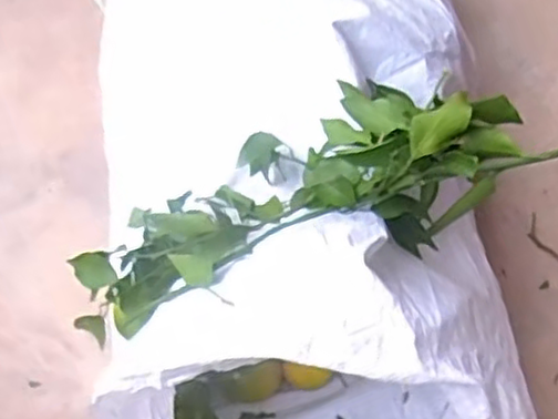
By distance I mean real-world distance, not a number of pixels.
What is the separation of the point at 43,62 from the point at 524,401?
2.762 ft

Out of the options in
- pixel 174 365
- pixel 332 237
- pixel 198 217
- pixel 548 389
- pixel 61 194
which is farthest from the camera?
pixel 61 194

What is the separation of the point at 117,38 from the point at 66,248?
25.8 cm

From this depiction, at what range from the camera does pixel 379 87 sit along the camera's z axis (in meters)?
0.691

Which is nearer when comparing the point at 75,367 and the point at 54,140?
the point at 75,367

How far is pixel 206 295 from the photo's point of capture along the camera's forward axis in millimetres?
552

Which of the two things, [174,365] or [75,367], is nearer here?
[174,365]

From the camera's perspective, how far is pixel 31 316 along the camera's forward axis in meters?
0.901

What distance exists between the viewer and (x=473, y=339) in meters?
0.593

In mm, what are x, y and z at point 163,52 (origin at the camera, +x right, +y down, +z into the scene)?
(-128, -174, 874)

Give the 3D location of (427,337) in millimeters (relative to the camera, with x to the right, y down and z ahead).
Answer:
(104, 89, 538)

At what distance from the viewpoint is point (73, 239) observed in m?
0.955

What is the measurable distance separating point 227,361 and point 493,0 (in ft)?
2.733

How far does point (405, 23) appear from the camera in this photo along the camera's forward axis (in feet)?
2.399

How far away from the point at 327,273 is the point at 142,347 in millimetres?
137

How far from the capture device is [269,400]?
806 mm

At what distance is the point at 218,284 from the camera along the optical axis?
0.562m

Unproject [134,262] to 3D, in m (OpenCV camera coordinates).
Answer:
(-0.127, 0.046, 0.690)

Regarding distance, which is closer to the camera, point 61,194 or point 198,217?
point 198,217

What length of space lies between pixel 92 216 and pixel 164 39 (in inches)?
9.49

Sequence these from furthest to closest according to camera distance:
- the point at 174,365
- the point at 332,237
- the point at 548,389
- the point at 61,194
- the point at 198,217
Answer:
the point at 61,194 → the point at 548,389 → the point at 198,217 → the point at 332,237 → the point at 174,365

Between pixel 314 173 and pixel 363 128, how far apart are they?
5.4 centimetres

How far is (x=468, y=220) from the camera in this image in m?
0.728
